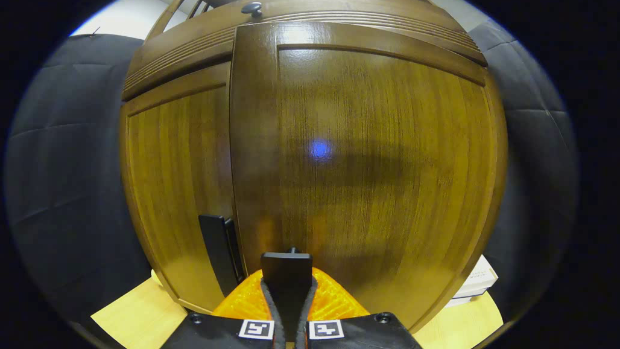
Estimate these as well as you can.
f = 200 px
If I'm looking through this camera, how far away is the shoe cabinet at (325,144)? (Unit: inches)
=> 4.9
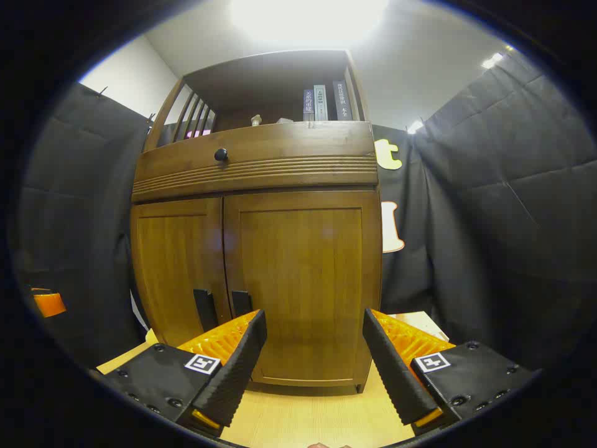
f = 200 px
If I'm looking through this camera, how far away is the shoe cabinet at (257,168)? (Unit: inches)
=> 13.7
